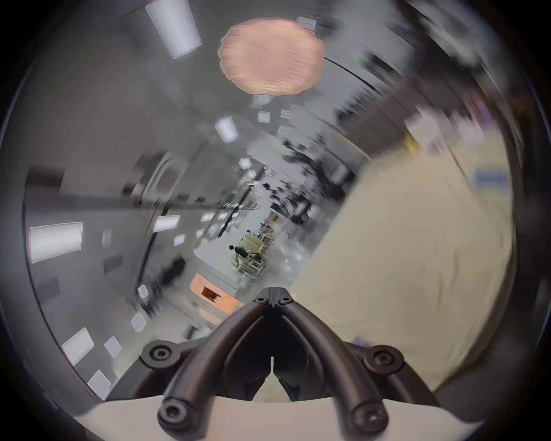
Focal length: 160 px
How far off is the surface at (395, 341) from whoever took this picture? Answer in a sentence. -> The distance between the lens and the surface at (395, 341) is 0.245 m.
